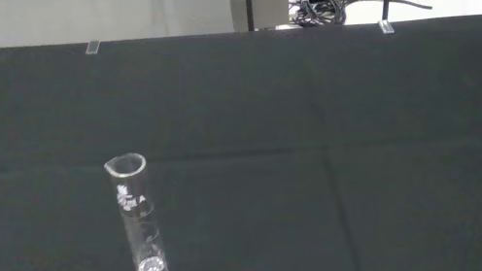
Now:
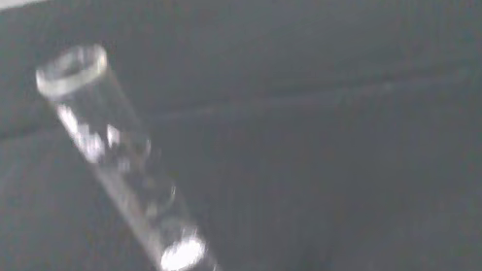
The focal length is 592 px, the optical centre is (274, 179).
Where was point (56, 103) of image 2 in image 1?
[116, 180]
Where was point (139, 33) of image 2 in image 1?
[51, 96]
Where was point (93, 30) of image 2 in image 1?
[6, 88]
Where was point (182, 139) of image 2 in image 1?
[105, 188]
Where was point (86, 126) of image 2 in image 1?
[129, 195]
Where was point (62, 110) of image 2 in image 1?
[119, 186]
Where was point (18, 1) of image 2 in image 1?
out of view
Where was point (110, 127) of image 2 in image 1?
[141, 196]
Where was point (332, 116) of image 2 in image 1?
[216, 179]
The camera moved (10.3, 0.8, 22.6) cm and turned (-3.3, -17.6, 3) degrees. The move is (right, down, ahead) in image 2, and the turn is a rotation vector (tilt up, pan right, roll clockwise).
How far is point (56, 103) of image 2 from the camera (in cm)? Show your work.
In image 1: (116, 180)
Lens distortion: small
With the camera's turn undone = (116, 180) rotated by (3.3, 17.6, -3) degrees = (301, 149)
Shift in x = 301 - 56 = 245 px
Pixels from centre = 301 - 274 = 27 px
Depth = (focal length * move right - pixels from centre * move ahead) / shift = (592 * 10.3 - 27 * 22.6) / 245 = (6097.6 - 610.2) / 245 = 5487.4 / 245 = 22.4 cm
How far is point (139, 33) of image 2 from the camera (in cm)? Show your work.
In image 1: (51, 96)
Lens distortion: small
With the camera's turn undone = (51, 96) rotated by (3.3, 17.6, -3) degrees = (237, 74)
Shift in x = 237 - 139 = 98 px
Pixels from centre = 237 - 274 = -37 px
Depth = (focal length * move right - pixels from centre * move ahead) / shift = (592 * 10.3 - (-37) * 22.6) / 98 = (6097.6 - (-836.2)) / 98 = 6933.8 / 98 = 70.8 cm
